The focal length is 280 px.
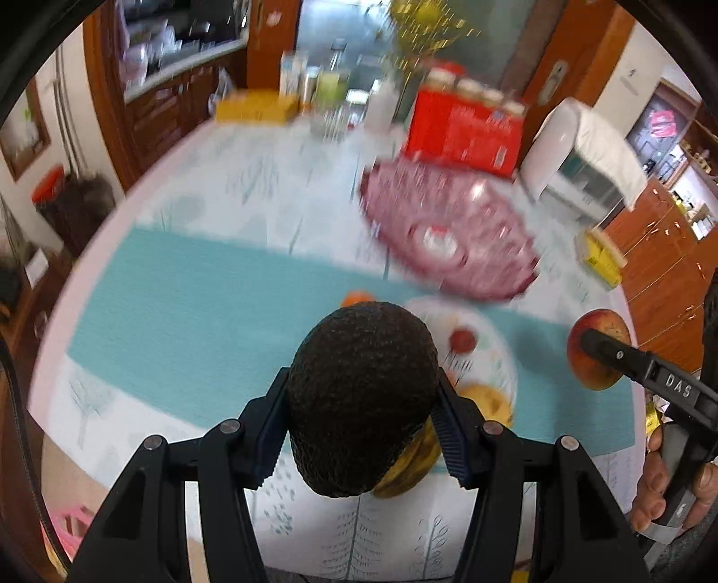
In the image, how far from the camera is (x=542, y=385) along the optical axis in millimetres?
316

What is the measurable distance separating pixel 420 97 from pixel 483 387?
1.662 feet

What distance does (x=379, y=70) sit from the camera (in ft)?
1.468

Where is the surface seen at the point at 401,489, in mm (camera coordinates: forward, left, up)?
(207, -40, -168)

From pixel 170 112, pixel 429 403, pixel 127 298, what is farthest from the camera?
pixel 170 112

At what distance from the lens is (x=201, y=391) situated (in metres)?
0.240

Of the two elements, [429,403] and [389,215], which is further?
[389,215]

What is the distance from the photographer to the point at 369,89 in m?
0.496

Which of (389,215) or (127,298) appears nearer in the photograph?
(127,298)

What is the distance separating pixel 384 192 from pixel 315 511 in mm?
402

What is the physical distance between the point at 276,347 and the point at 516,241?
36.9 centimetres

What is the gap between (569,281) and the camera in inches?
17.23

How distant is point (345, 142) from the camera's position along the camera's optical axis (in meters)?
0.498

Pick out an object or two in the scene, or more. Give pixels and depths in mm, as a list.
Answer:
- dark bumpy avocado (363, 397): 78 mm

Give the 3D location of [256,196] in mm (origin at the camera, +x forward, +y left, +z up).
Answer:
(378, 153, 163)

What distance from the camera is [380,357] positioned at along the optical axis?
0.273 ft

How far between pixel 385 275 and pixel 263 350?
0.577 feet

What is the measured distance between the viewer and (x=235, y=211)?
35.7 centimetres
